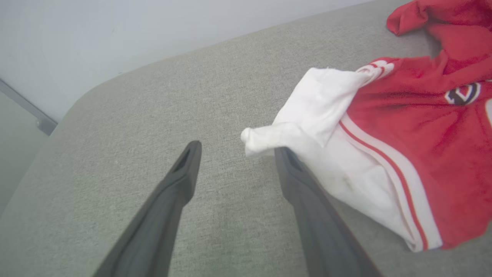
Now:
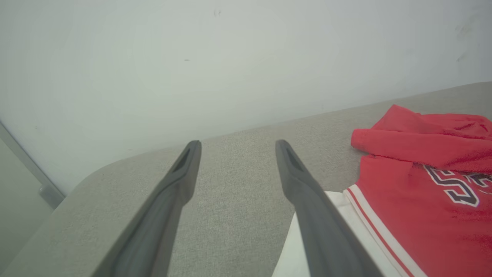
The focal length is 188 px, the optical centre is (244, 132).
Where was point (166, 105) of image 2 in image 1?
[149, 12]
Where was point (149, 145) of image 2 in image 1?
[139, 64]
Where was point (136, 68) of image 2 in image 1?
out of view
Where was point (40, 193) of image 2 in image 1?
[37, 126]
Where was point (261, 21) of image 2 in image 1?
out of view
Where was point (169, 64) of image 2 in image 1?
out of view
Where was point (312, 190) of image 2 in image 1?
on the gripper
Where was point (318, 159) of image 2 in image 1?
[334, 47]
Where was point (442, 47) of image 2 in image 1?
out of view
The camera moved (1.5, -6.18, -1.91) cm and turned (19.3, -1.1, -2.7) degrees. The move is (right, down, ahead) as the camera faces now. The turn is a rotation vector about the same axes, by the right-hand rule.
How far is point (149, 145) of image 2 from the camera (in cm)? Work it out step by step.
In image 1: (139, 64)
Lens distortion: small
With the camera's turn undone = (139, 64) rotated by (-19.3, 1.1, 2.7) degrees = (152, 126)
Parallax in y = 126 - 145 = -19 px
Pixels from centre = 126 - 132 = -6 px
Depth = (focal length * move down - pixels from centre * move ahead) / parallax = (188 * (-6.18) - (-6) * (-1.91)) / (-19) = (-1161.84 - 11.46) / (-19) = -1173.3 / (-19) = 61.8 cm
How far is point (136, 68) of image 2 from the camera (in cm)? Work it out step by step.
In image 1: out of view, so can't triangulate
Depth ≈ 49.3 cm
